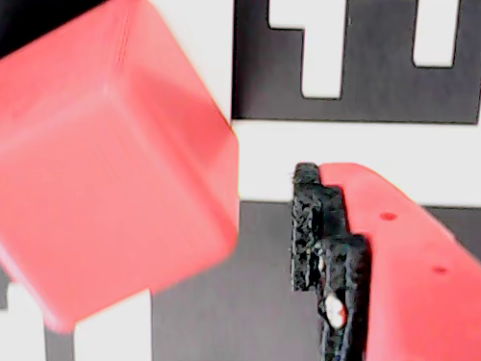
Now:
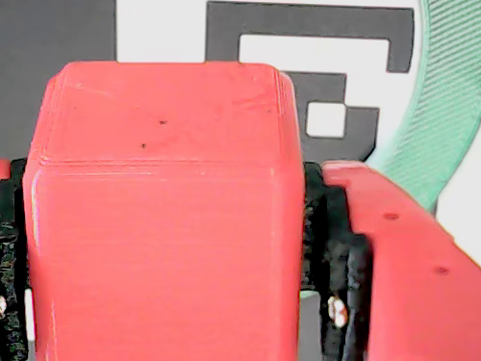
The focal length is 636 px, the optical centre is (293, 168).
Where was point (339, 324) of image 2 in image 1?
moved
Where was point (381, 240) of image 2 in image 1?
moved
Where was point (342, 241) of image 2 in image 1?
on the gripper
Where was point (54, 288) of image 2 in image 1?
out of view
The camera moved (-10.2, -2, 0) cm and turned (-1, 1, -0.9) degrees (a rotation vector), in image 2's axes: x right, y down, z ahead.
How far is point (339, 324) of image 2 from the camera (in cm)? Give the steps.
In image 1: it moved, so can't triangulate
Depth by eye: about 10.1 cm
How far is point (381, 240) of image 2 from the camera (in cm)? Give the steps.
In image 1: it moved, so can't triangulate
Depth by eye: about 10.1 cm
